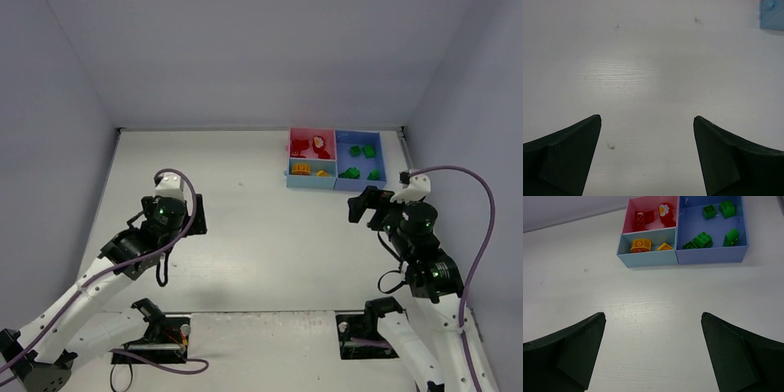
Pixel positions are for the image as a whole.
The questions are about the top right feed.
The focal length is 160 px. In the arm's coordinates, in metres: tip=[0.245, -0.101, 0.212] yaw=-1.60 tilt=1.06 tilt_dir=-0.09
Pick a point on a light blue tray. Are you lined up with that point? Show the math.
Light blue tray: at (772, 14)
Going straight down, the gripper lands at: (640, 123)
Gap right in the image ≈ 0.293 m
Gap up in the image ≈ 0.245 m
Image right, in the arm's axes = (cos(yaw), sin(yaw)) = (cos(-1.60), sin(-1.60)) = (-0.029, -1.000)
Image up, in the arm's axes = (-sin(yaw), cos(yaw)) = (1.000, -0.029)
Move = gap right * image right + gap up * image up = 0.293 * (-0.029, -1.000) + 0.245 * (1.000, -0.029) = (0.237, -0.300) m
Target = tip + move = (0.245, -0.101) + (0.237, -0.300) = (0.482, -0.401) m
Distance to move = sqrt(0.237^2 + (-0.300)^2) = 0.382 m
Lined up (within 0.02 m)? 0.382 >= 0.02, so no
